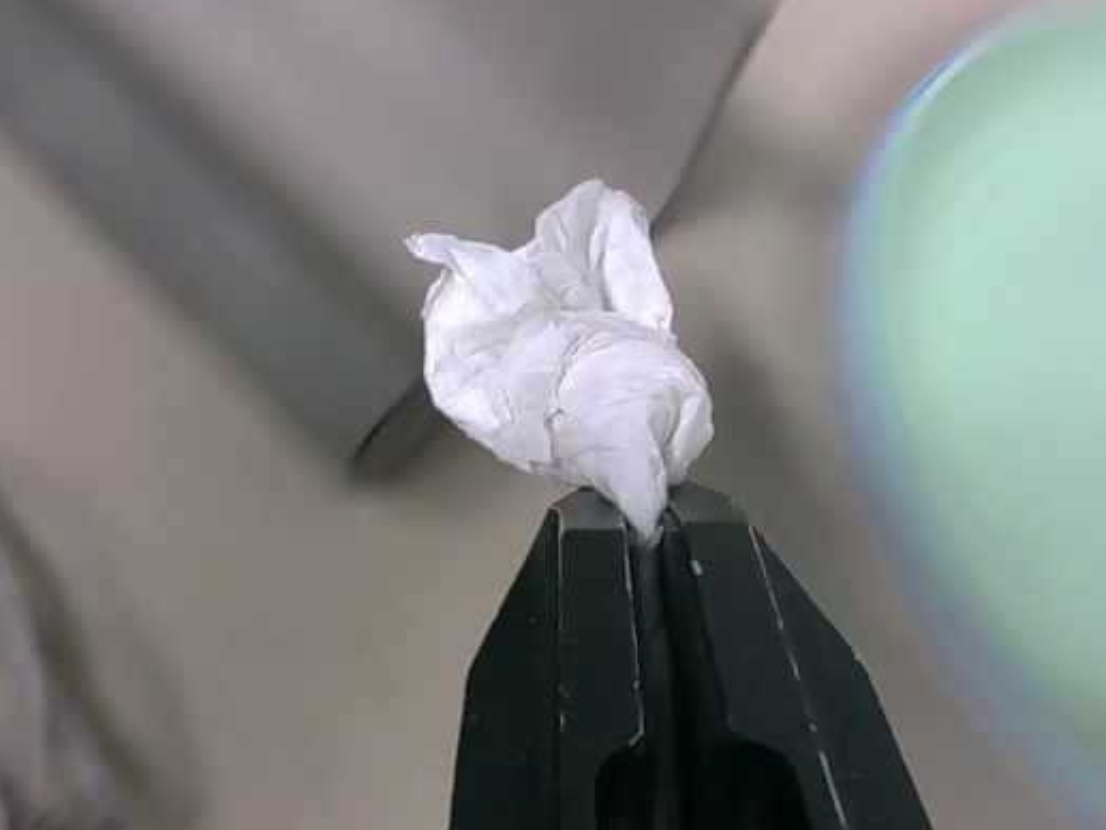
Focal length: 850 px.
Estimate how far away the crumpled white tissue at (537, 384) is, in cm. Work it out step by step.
Real span ≈ 3.0 cm
Edge pixels: (444, 414), (677, 340)
Apparent span = √((677 - 444)² + (414 - 340)²) = 244 px
Depth = focal length · real span / apparent span = 850 · 3.0 / 244 = 10.5 cm
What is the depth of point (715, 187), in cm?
19.0
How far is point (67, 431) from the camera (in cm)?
15.6
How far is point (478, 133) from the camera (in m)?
0.191
